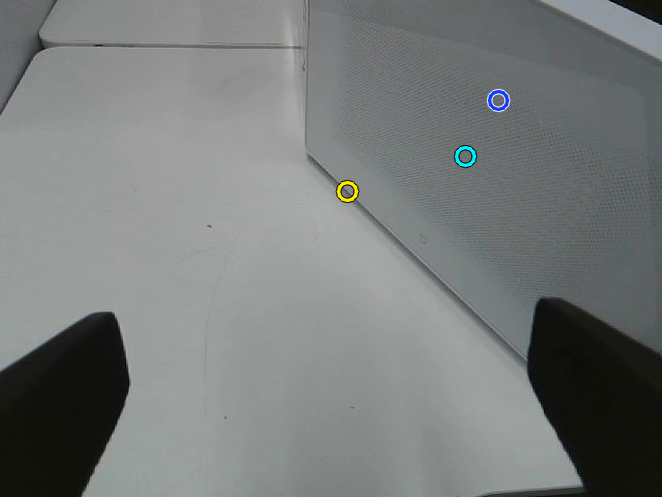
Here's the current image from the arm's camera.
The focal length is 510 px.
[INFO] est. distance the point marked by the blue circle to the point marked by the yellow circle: 23.4 cm
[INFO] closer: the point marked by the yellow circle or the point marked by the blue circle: The point marked by the blue circle
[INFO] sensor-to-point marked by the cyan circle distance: 35.3 cm
